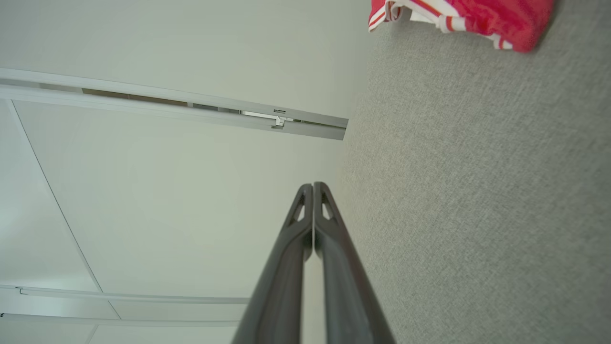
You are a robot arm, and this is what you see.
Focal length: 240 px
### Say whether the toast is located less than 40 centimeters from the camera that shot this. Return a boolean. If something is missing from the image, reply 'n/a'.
n/a

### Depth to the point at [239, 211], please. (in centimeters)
approx. 91.2 centimeters

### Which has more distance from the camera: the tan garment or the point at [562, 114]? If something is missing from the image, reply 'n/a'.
n/a

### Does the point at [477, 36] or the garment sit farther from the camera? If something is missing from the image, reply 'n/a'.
the point at [477, 36]

